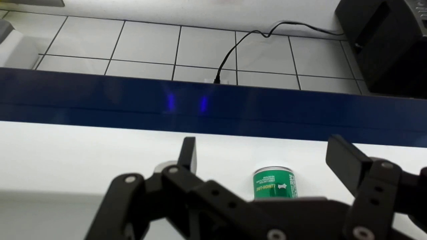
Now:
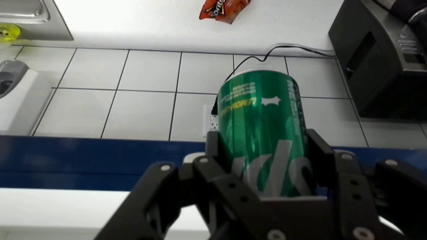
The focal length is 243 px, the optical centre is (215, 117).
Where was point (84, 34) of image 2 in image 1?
[77, 1]
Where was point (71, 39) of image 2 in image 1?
[62, 5]
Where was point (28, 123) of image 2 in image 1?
hidden
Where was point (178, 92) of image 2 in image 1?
[177, 64]
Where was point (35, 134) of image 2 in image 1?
hidden
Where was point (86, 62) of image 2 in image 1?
[77, 30]
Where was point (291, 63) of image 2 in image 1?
[295, 42]
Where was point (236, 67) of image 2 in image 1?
[238, 43]
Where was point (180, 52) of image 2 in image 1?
[179, 26]
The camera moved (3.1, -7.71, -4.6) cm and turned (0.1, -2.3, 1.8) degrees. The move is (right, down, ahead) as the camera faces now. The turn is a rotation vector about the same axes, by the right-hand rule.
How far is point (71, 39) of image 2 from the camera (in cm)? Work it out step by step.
Same point in image 1: (62, 5)
Lens distortion: small
Corrected for the turn = (62, 5) rotated by (-0.1, 2.3, -1.8) degrees = (72, 13)
Disparity in y = 13 − 39 = -26 px
Pixels from centre = 13 − 117 = -104 px
Depth = (focal length × move down − pixels from centre × move ahead) ÷ disparity = (243 × (-7.71) − (-104) × (-4.6)) ÷ (-26) = (-1873.53 − 478.4) ÷ (-26) = -2351.93 ÷ (-26) = 90.5 cm
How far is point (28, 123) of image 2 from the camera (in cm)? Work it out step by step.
Same point in image 1: hidden, so can't triangulate
Estimated depth ≈ 71.6 cm
